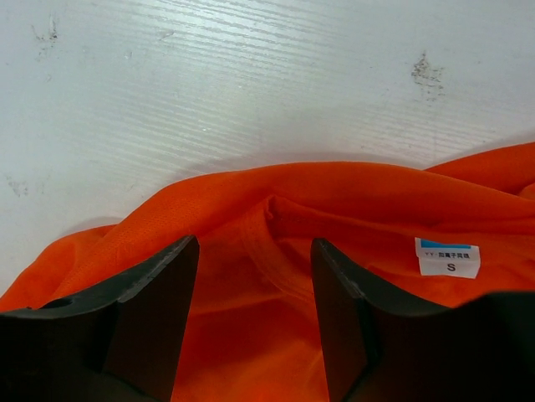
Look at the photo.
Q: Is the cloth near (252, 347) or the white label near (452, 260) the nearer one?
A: the white label
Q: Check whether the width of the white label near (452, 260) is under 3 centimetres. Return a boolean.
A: true
